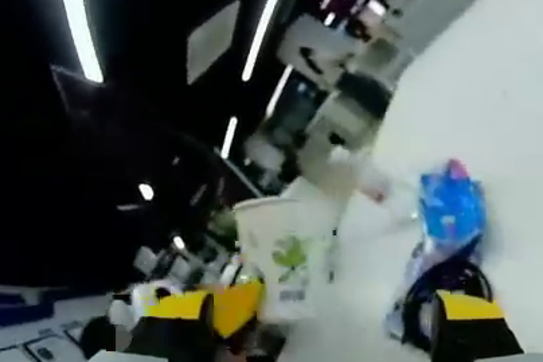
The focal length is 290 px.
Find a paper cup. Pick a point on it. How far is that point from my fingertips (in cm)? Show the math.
Where the fingertips would meet: pixel (339, 284), depth: about 12.8 cm
Paper cup: pixel (286, 237), depth: about 18.1 cm
Ahead = object depth - fingertip depth = 18.1 - 12.8 = 5.3 cm
Right of the fingertips: about -3.0 cm
Down from the fingertips: about -1.0 cm
Straight-line distance = sqrt(ahead^2 + right^2 + down^2) = sqrt(5.3^2 + (-3.0)^2 + (-1.0)^2) = 6.2 cm
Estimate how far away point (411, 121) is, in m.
0.746
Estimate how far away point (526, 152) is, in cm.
29.7
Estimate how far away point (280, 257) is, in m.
0.176
